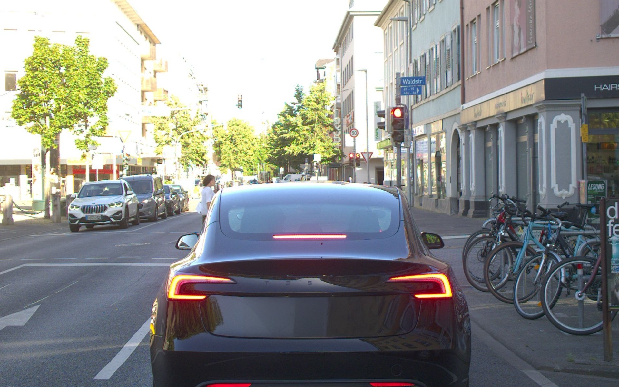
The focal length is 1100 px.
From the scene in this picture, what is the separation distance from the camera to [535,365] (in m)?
8.89

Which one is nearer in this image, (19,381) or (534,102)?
(19,381)

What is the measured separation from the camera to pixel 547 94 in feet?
91.6

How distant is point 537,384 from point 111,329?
15.6 ft

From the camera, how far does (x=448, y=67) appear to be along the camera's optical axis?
1782 inches

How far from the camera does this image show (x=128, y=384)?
803cm

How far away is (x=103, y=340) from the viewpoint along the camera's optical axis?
10272 mm

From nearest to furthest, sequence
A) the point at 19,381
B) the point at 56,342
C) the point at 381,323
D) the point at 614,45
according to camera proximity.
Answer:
the point at 381,323 < the point at 19,381 < the point at 56,342 < the point at 614,45

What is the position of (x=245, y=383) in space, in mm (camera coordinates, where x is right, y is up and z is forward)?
(-326, -1012, 5814)

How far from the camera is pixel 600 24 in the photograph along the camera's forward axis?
2690 centimetres

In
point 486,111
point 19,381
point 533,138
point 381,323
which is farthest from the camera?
point 486,111

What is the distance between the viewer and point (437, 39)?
4880 centimetres

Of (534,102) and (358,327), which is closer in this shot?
(358,327)

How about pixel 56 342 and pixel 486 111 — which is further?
pixel 486 111

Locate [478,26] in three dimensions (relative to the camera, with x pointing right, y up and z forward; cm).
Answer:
(600, 565, 3867)

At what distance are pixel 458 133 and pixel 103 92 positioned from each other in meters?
17.9

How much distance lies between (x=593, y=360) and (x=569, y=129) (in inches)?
738

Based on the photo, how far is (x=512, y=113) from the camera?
1265 inches

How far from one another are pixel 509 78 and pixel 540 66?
411 cm

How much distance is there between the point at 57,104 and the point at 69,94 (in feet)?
3.70

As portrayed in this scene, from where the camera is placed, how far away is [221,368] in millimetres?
5753

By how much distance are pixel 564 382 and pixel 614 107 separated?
19855 mm

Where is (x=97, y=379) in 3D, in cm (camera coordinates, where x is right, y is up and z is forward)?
(-158, -142, 832)
